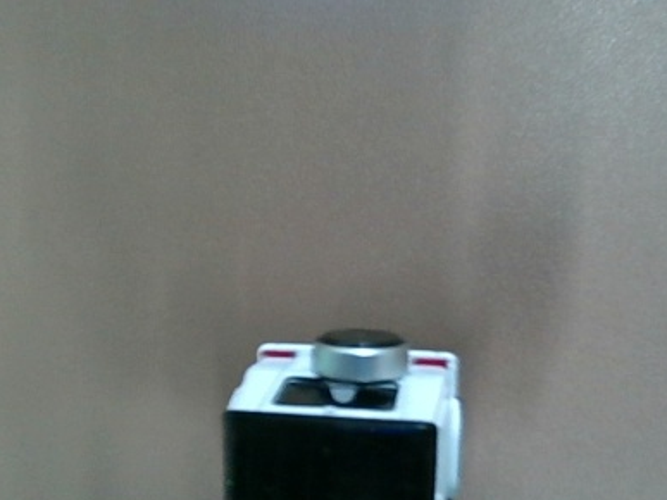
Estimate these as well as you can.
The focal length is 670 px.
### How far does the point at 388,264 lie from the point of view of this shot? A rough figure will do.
It's about 16 centimeters away.

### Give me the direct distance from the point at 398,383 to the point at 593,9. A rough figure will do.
It's about 10 centimeters.

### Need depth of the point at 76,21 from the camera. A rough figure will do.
Somewhere near 17 centimeters.

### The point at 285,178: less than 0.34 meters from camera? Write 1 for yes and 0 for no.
1

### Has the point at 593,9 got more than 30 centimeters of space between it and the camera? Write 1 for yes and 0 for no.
0

